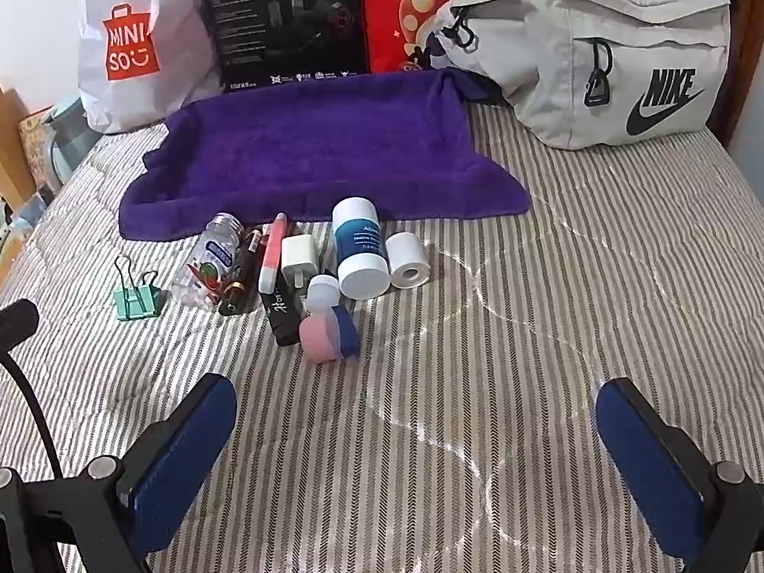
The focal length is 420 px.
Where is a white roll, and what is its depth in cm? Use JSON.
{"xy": [408, 261], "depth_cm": 29.3}
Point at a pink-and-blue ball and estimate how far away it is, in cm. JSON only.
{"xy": [330, 332], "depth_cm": 26.5}
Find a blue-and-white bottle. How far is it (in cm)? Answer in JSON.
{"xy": [359, 246], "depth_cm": 29.2}
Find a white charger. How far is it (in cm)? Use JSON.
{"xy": [298, 259], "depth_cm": 29.8}
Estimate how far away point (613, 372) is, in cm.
25.4
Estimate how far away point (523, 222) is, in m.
0.349
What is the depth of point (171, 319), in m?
0.294
